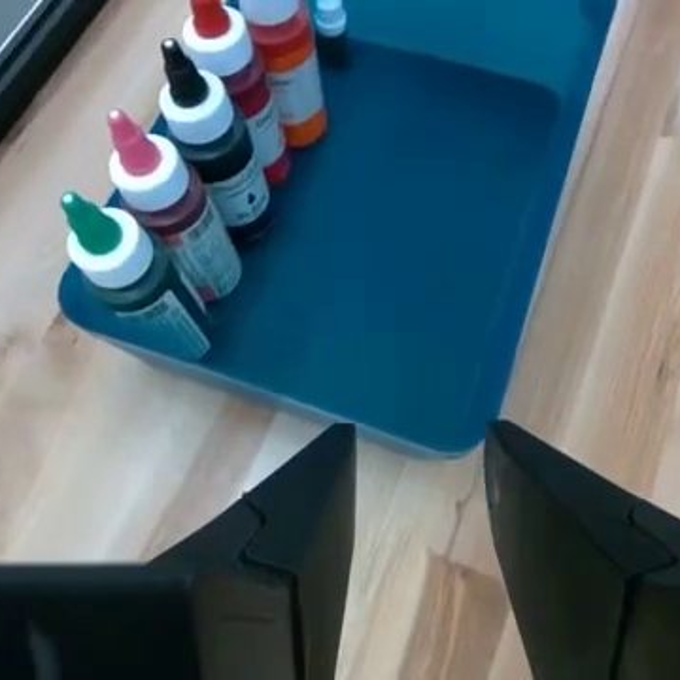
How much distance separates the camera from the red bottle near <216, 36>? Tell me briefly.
About 25.4 cm.
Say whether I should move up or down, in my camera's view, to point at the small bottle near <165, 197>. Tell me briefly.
The answer is up.
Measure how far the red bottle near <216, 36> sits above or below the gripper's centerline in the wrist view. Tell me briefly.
The red bottle near <216, 36> is 9.0 cm up.
